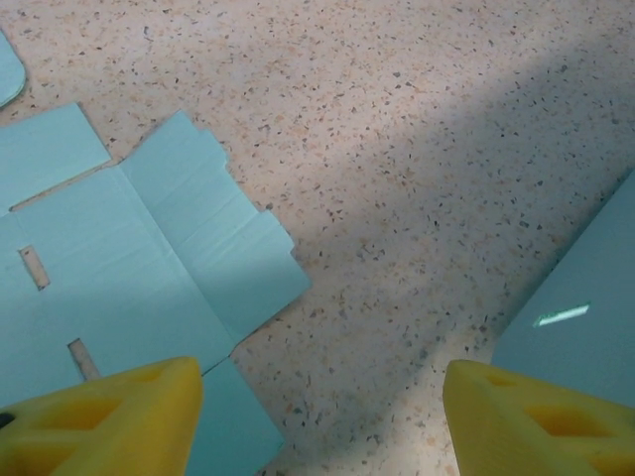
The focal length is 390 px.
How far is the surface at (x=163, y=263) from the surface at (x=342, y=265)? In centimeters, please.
7.4 centimeters

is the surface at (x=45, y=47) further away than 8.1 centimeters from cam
yep

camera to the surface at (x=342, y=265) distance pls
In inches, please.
6.5 inches

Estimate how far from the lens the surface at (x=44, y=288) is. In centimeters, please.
14.7 centimeters

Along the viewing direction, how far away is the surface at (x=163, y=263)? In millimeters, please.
157 millimeters

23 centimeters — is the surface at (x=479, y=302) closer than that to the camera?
yep

